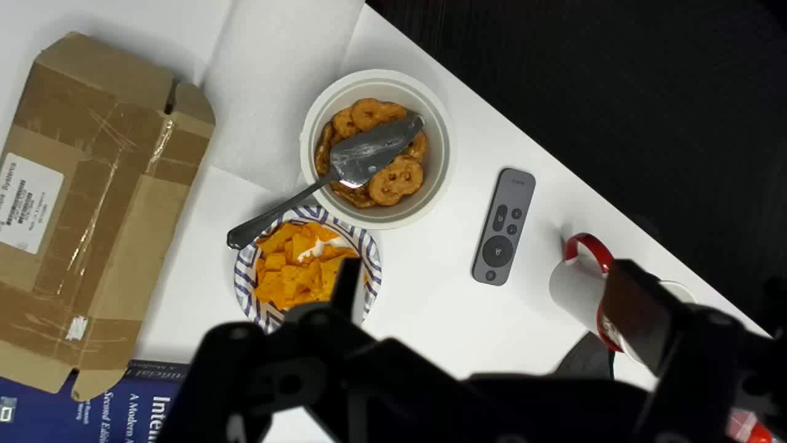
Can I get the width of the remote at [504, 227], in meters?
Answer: About 0.050m.
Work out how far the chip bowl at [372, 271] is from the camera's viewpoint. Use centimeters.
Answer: About 51.6cm from the camera.
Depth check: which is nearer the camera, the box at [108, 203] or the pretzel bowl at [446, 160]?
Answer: The closer one is the box.
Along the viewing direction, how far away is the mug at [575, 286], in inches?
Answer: Maybe 21.1in.
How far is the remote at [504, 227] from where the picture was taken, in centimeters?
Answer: It's 55.4cm away.
